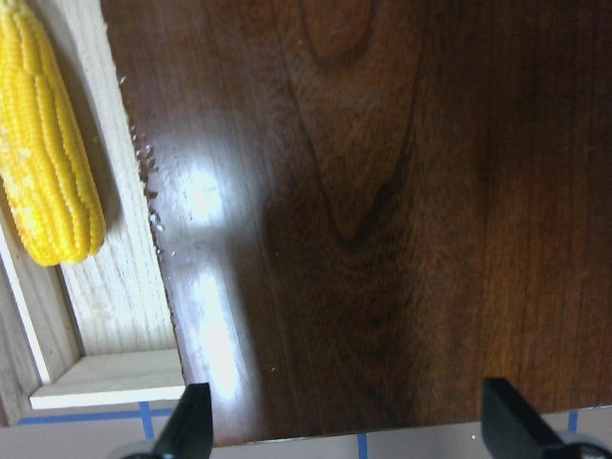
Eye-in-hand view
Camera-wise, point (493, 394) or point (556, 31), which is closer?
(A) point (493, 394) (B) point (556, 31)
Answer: A
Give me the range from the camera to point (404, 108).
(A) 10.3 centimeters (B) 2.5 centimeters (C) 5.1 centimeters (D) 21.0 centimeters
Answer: D
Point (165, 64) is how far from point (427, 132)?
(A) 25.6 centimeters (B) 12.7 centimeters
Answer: B
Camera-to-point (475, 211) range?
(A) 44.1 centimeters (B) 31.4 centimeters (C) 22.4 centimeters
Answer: C
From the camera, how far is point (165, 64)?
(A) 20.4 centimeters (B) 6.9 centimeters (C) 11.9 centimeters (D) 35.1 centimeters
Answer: A
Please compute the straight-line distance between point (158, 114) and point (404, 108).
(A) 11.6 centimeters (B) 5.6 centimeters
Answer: A
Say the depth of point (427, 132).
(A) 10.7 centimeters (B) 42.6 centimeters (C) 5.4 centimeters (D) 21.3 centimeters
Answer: D
